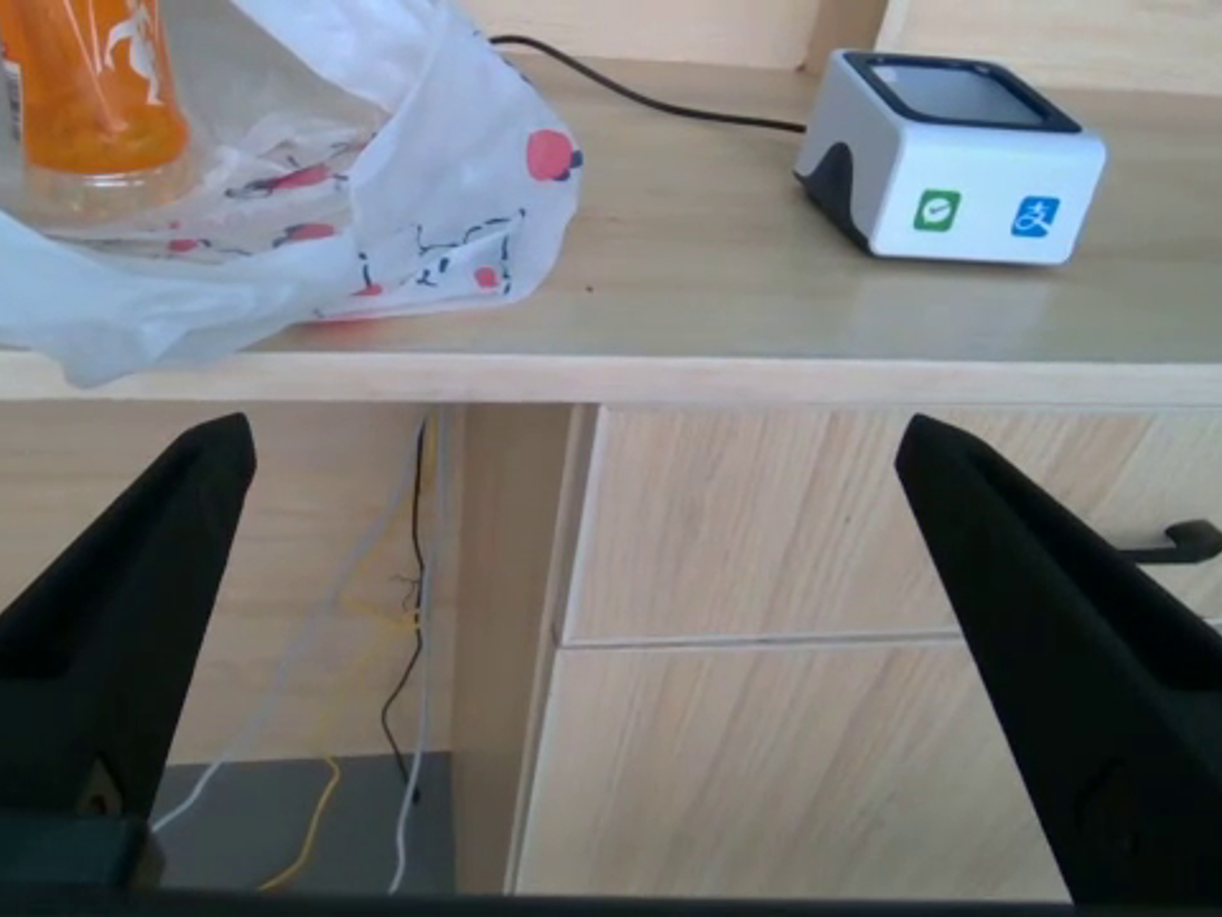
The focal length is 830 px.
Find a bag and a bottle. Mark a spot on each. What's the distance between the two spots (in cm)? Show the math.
Bag: at (383, 202), depth ≈ 27.3 cm
Bottle: at (100, 123), depth ≈ 32.8 cm
Offset in the image plane ≈ 13.1 cm
Depth offset = 32.8 - 27.3 = 5.5 cm
Straight-line distance = √(offset in the image plane² + depth offset²) = √(13.1² + 5.5²) = 14.2 cm
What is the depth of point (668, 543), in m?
0.350
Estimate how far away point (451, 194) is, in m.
0.292
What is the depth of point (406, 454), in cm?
81.7
